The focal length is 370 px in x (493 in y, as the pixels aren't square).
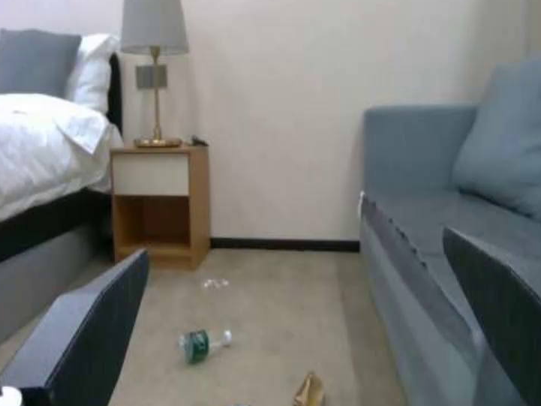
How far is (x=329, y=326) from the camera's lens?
127.9 cm

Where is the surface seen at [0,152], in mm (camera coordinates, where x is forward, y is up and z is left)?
(1131, 117, 839)

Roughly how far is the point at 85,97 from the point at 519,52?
2.13 m

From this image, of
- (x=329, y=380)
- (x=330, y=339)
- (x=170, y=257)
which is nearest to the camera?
(x=329, y=380)

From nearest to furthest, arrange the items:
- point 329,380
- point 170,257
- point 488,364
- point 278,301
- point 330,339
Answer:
point 488,364
point 329,380
point 330,339
point 278,301
point 170,257

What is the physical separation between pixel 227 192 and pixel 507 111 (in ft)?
4.29

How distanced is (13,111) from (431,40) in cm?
183.4

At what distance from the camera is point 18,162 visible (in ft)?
3.92

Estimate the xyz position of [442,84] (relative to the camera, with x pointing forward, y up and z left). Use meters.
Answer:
(1.850, 0.444, -0.859)

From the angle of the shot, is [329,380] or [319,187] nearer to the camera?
[329,380]

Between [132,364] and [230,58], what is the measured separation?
4.206ft

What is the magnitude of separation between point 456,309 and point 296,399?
0.45 m

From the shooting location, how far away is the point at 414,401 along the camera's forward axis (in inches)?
29.99

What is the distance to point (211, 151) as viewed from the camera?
2009mm

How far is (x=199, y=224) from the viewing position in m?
1.85

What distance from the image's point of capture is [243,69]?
1.94 meters

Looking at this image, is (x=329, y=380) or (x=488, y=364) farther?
(x=329, y=380)

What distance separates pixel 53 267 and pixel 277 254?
1.03 m

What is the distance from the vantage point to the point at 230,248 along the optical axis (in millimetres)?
2062

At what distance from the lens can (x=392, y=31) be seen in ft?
6.04

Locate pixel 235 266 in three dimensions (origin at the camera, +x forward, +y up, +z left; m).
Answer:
(1.797, -0.234, 0.172)

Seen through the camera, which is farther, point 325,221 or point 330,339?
point 325,221

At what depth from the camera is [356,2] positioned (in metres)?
1.84
